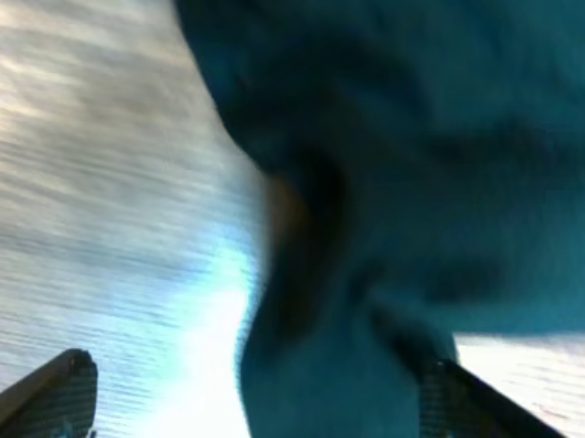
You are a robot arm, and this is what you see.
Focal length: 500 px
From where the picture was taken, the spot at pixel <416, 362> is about 17 cm away.
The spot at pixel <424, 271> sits 16 cm from the camera.
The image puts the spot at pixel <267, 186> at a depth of 15 cm.
